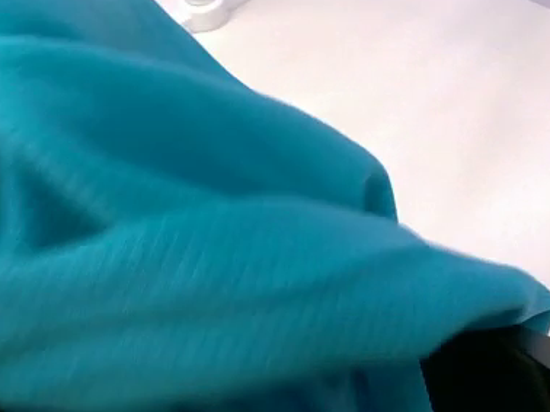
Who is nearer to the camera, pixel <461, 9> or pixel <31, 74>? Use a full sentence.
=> Of pixel <31, 74> and pixel <461, 9>, the one nearer the lens is pixel <31, 74>.
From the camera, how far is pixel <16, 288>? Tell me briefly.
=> The z-distance from the camera to pixel <16, 288> is 6.9 cm.
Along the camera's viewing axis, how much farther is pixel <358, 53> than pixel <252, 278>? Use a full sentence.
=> The distance from the camera to pixel <358, 53> exceeds that to pixel <252, 278> by 53.9 cm.
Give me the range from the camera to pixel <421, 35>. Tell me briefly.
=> Measured from the camera, pixel <421, 35> is 61.8 cm away.
